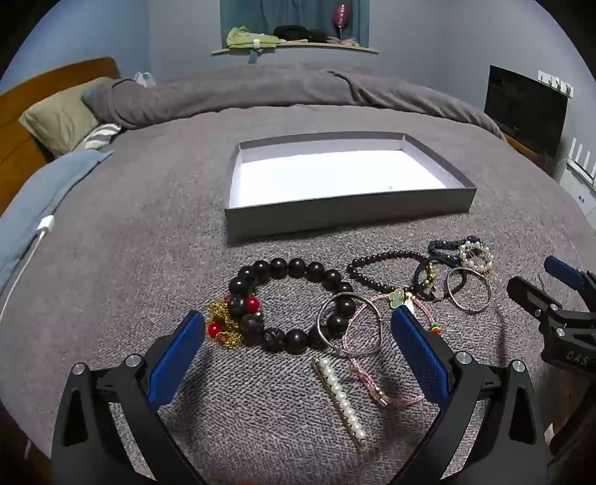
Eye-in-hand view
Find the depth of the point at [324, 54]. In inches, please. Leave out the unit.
65

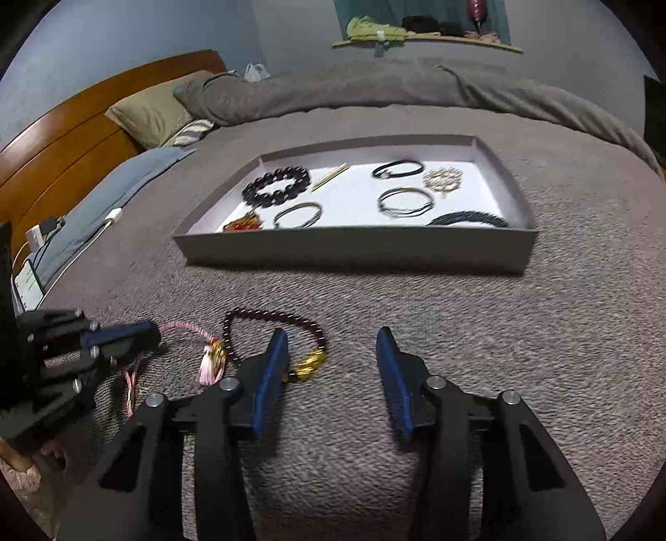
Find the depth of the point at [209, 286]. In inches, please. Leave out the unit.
8

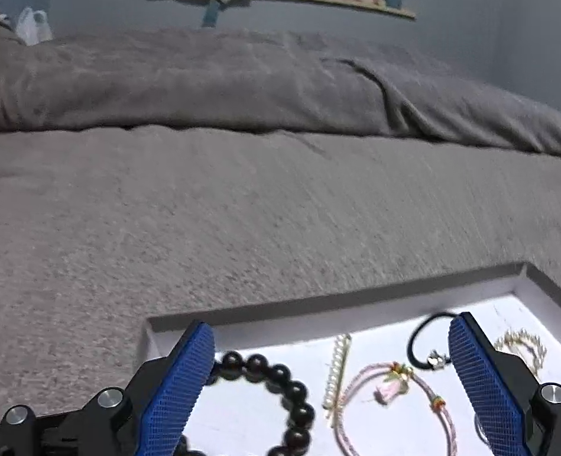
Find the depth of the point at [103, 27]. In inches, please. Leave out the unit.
69

